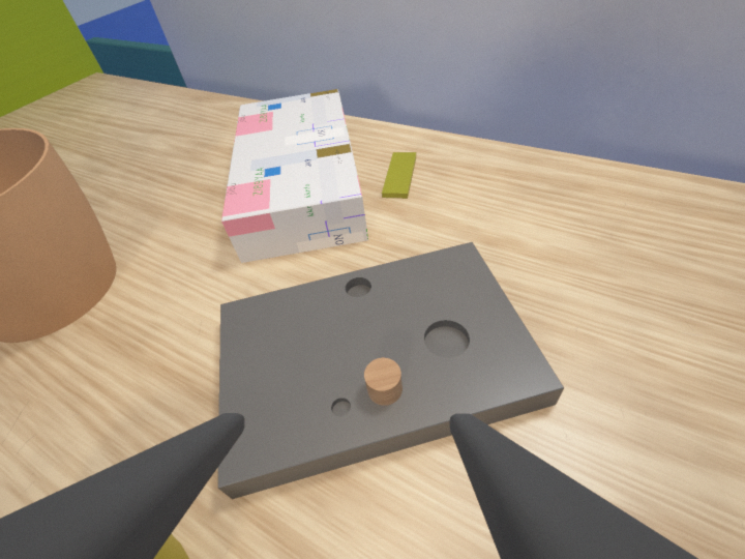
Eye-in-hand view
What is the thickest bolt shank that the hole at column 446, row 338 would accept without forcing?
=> about 31 mm
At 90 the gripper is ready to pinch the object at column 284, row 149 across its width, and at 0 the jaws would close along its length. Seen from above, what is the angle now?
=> about 81 deg
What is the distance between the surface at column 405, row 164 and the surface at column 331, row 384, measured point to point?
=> about 282 mm
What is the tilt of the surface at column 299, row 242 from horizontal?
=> about 90 deg
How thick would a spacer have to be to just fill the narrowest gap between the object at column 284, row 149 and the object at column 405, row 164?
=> about 23 mm
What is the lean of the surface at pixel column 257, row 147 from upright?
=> about 90 deg
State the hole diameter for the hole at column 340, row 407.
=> about 12 mm
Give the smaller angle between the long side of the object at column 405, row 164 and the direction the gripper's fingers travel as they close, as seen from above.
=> about 80 deg
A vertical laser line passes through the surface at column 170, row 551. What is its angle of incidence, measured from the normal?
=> about 90 deg
